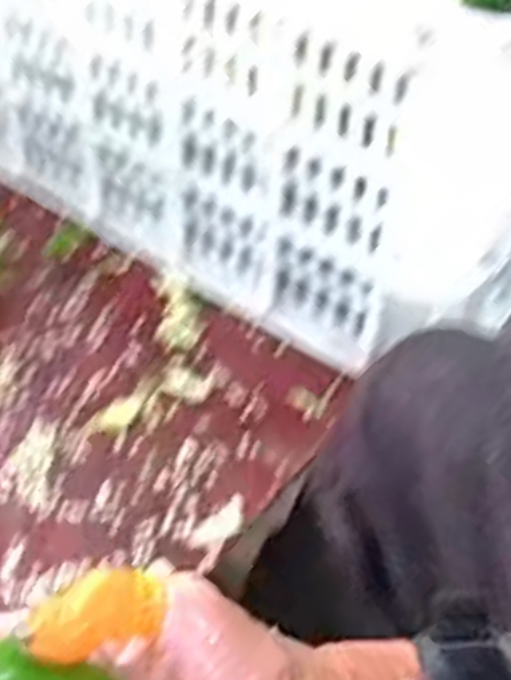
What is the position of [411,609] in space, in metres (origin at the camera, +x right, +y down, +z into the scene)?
(0.083, 0.144, 0.562)

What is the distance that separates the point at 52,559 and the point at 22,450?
0.08 metres

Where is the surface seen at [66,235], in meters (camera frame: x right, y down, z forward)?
(-0.145, -0.080, 0.782)

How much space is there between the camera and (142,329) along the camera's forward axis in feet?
2.38

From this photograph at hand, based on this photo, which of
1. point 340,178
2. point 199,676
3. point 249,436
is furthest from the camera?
point 249,436

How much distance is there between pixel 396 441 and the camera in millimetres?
550

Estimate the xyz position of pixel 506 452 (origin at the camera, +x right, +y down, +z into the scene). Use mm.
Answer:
(128, 57, 533)

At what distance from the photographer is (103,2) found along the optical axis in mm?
625

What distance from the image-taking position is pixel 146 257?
76.4 centimetres

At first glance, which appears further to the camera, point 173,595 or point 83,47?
point 83,47

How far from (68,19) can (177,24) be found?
80mm

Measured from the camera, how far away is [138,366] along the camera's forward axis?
2.322ft

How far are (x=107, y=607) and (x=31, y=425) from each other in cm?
34.6

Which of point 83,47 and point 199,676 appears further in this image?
point 83,47

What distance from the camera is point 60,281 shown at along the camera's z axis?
74.8 centimetres

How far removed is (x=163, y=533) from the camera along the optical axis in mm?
616

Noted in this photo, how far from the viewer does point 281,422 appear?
27.03 inches

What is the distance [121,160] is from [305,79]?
0.19m

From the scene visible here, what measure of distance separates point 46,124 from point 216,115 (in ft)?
0.55

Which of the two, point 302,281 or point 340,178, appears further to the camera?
point 302,281

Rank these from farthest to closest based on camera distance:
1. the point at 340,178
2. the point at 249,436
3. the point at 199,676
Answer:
the point at 249,436, the point at 340,178, the point at 199,676

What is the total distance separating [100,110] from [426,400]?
31.7 centimetres

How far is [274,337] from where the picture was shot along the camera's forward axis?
72.6 centimetres
